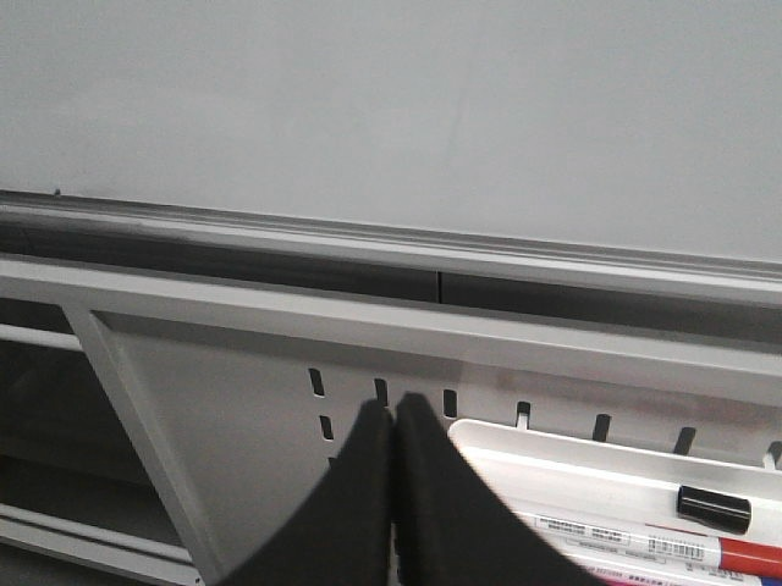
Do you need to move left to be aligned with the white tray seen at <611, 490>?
no

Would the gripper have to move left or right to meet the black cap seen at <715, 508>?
Going by the photo, right.

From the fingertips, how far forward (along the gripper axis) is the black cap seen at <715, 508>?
About 0.141 m, forward only.

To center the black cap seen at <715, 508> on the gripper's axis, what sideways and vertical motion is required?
It's 0.161 m to the right and 0.141 m down.

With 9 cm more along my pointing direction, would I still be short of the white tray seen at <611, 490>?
yes

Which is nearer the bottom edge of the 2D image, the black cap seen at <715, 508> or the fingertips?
The black cap seen at <715, 508> is nearer the bottom of the 2D image than the fingertips.

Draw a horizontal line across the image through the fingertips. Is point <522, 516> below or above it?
Point <522, 516> appears below the fingertips in the image.

